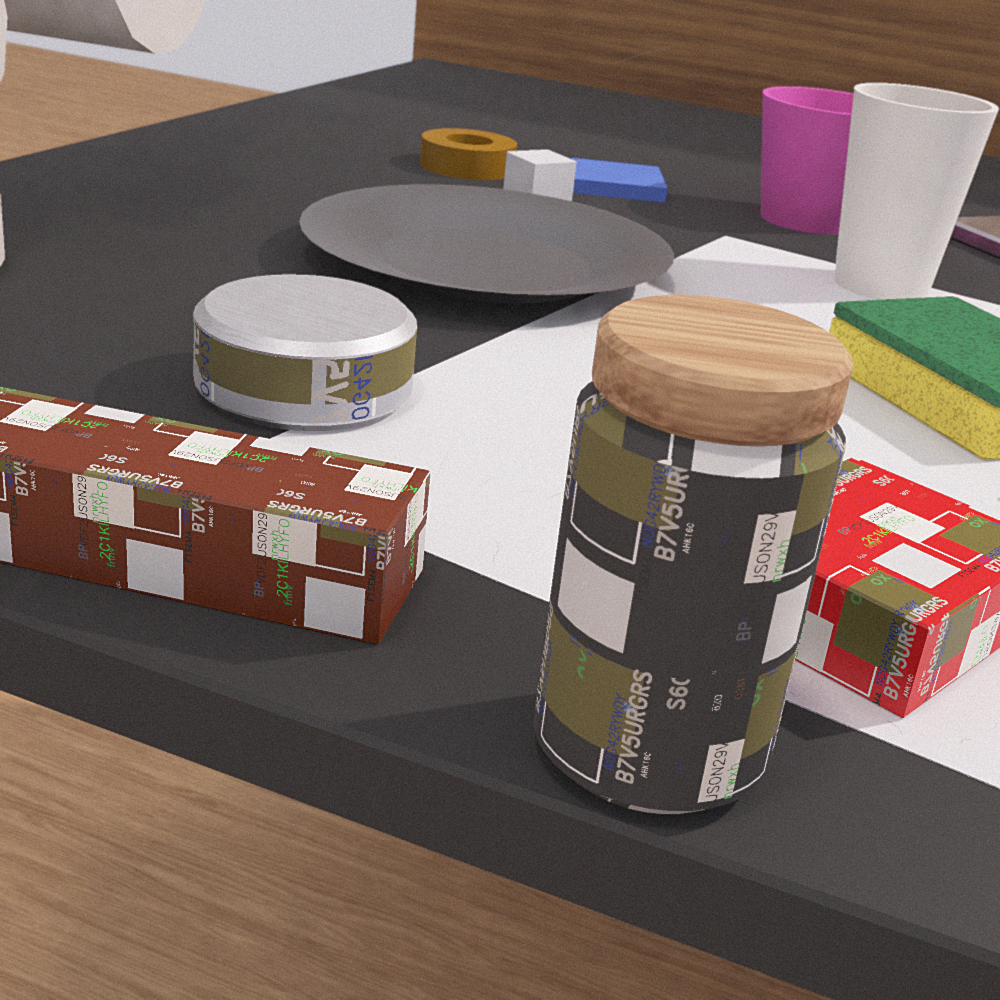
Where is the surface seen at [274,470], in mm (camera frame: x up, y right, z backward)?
(8, -65, -383)

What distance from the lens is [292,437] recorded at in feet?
1.598

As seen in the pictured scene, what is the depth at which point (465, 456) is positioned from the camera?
48.7cm

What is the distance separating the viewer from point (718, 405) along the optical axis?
268 mm

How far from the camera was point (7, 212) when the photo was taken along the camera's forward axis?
0.700 meters

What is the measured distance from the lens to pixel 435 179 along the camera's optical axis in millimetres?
857

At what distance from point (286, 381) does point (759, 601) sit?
0.792 ft

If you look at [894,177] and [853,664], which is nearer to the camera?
[853,664]

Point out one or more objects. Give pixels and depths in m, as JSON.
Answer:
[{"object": "cup", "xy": [804, 157], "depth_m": 0.806}]

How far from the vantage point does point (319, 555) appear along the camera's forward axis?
14.30 inches

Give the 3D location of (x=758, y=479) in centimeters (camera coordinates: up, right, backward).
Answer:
(0.4, 5.3, -27.3)

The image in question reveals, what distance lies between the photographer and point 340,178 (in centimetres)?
83.5

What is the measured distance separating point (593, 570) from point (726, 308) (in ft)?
0.224

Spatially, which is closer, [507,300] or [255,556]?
[255,556]

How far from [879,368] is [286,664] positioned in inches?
13.00

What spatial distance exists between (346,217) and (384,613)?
0.386 m

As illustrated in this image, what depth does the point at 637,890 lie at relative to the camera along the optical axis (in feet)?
1.048

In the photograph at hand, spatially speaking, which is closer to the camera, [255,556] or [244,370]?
[255,556]
